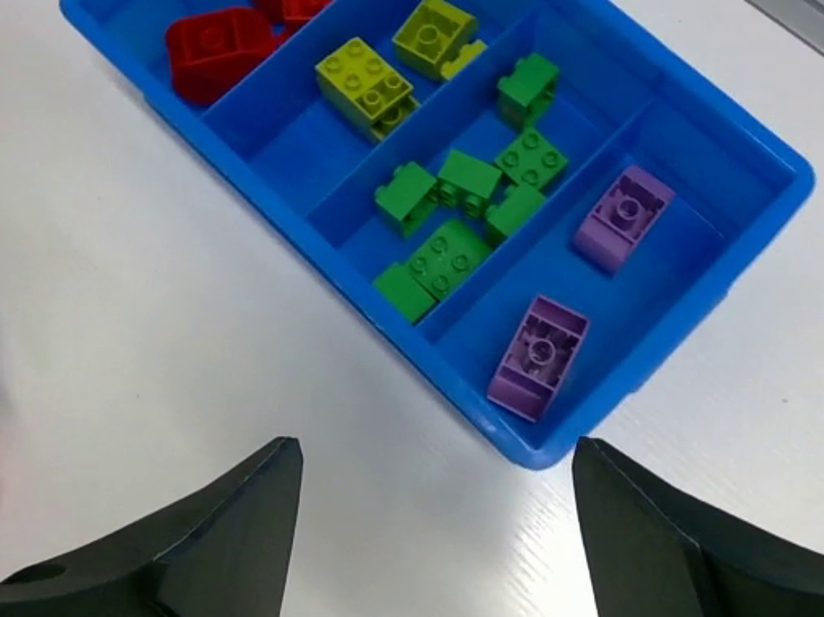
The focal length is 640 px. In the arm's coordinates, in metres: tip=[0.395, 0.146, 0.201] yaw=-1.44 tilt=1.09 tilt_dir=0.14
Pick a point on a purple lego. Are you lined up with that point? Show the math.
Purple lego: at (546, 342)
Going straight down, the gripper lands at: (449, 488)
Error right in the picture: about 0.050 m
Error up in the picture: about 0.070 m
Picture right, in the arm's axes = (cos(yaw), sin(yaw)) = (cos(-1.44), sin(-1.44)) = (0.130, -0.991)
Picture up, in the arm's axes = (-sin(yaw), cos(yaw)) = (0.991, 0.130)
Move = error right * picture right + error up * picture up = 0.050 * (0.130, -0.991) + 0.070 * (0.991, 0.130) = (0.076, -0.040) m
New position = tip + move = (0.395, 0.146) + (0.076, -0.040) = (0.471, 0.106) m
Distance to move = sqrt(0.076^2 + (-0.040)^2) = 0.086 m
Lined up (within 0.02 m)? 0.086 >= 0.02, so no
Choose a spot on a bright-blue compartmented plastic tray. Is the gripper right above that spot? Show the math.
Bright-blue compartmented plastic tray: at (629, 106)
Going straight down, the gripper lands at: (449, 488)
Error right in the picture: about 0.101 m
Error up in the picture: about 0.203 m
Picture right, in the arm's axes = (cos(yaw), sin(yaw)) = (cos(-1.44), sin(-1.44)) = (0.130, -0.991)
Picture up, in the arm's axes = (-sin(yaw), cos(yaw)) = (0.991, 0.130)
Move = error right * picture right + error up * picture up = 0.101 * (0.130, -0.991) + 0.203 * (0.991, 0.130) = (0.214, -0.074) m
New position = tip + move = (0.395, 0.146) + (0.214, -0.074) = (0.609, 0.072) m
Distance to move = sqrt(0.214^2 + (-0.074)^2) = 0.226 m
Lined up (within 0.02 m)? 0.226 >= 0.02, so no
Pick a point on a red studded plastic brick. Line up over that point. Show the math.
Red studded plastic brick: at (217, 46)
Going straight down, the gripper lands at: (449, 488)
Error right in the picture: about -0.129 m
Error up in the picture: about 0.244 m
Picture right, in the arm's axes = (cos(yaw), sin(yaw)) = (cos(-1.44), sin(-1.44)) = (0.130, -0.991)
Picture up, in the arm's axes = (-sin(yaw), cos(yaw)) = (0.991, 0.130)
Move = error right * picture right + error up * picture up = -0.129 * (0.130, -0.991) + 0.244 * (0.991, 0.130) = (0.225, 0.160) m
New position = tip + move = (0.395, 0.146) + (0.225, 0.160) = (0.620, 0.306) m
Distance to move = sqrt(0.225^2 + 0.160^2) = 0.276 m
Already lined up (within 0.02 m)? 0.276 >= 0.02, so no
